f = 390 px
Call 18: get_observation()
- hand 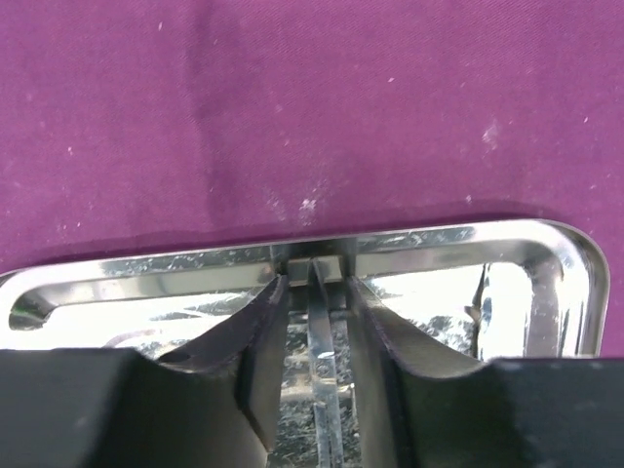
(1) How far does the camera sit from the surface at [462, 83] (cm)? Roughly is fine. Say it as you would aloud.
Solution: Thirteen centimetres.
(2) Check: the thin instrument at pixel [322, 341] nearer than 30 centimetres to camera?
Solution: Yes.
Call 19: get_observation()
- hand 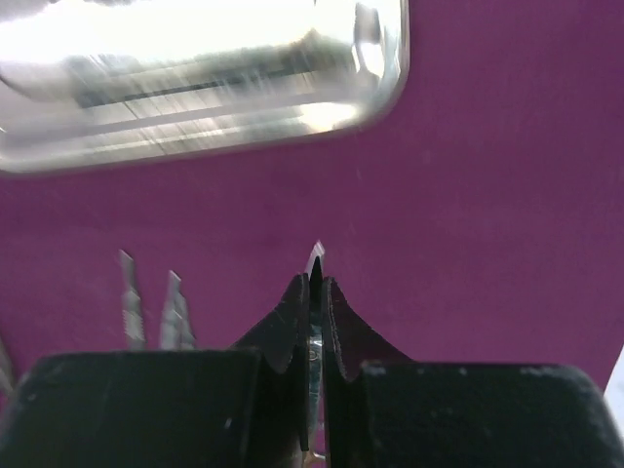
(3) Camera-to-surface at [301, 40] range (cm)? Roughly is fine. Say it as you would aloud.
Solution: Eighteen centimetres.
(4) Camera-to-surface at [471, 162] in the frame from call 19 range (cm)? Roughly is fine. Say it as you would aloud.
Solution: Twenty centimetres.
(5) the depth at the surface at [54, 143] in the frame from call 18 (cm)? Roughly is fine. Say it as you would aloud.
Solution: Thirteen centimetres.
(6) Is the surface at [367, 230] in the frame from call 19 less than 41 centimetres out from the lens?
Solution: Yes.
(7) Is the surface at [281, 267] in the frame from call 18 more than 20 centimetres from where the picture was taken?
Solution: No.
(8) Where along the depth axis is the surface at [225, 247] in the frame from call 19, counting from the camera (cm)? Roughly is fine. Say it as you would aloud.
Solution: Twenty-three centimetres.
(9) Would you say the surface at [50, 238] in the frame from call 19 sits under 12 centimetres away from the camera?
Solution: No.
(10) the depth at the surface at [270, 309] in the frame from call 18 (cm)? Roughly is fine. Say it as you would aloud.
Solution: Eleven centimetres.
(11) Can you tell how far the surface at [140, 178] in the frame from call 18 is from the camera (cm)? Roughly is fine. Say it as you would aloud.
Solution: Fourteen centimetres.
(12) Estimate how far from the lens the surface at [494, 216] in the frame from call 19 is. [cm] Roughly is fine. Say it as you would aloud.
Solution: Twenty-one centimetres.
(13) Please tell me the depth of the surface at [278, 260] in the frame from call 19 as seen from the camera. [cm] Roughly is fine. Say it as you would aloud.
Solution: Twenty-three centimetres.
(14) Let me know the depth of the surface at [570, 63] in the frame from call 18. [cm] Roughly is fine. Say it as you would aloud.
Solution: Thirteen centimetres.
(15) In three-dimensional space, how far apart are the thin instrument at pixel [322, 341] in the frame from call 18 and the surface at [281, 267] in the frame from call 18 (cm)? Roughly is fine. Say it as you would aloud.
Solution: Four centimetres.
